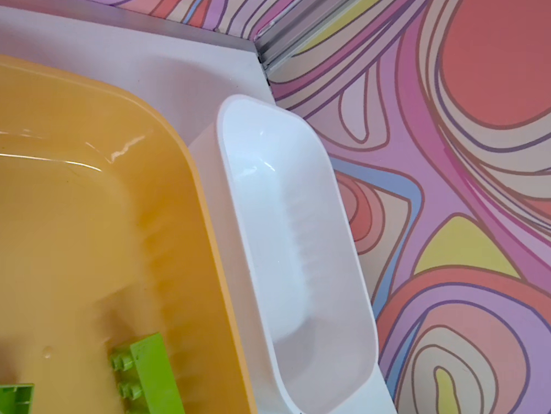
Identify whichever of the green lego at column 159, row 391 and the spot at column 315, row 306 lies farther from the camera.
The spot at column 315, row 306 sits farther back.
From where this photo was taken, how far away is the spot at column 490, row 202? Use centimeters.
Somewhere near 43.9 cm.
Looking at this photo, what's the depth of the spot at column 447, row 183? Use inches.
The camera is 18.1 in from the spot at column 447, row 183.
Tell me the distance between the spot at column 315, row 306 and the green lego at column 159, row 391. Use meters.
Best guess: 0.220 m.
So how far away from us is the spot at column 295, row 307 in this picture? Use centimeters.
It's roughly 37.9 cm from the lens.
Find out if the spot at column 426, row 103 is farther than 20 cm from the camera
yes
